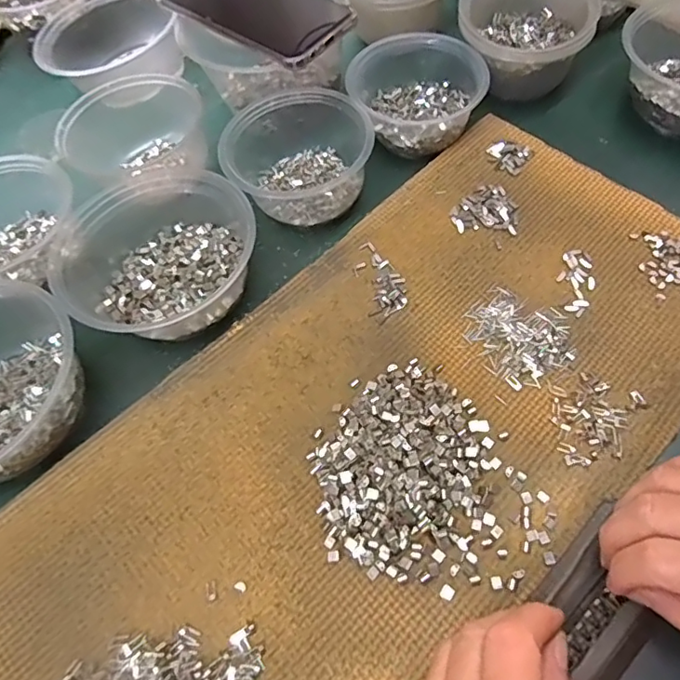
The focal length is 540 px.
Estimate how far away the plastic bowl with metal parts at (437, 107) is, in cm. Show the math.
Opposite edges: (345, 86), (490, 86)
Actual size: about 12.6 cm
Apparent size = 490 - 345 = 145 px
Depth = focal length * actual size / apparent size = 540 * 12.6 / 145 = 46.9 cm
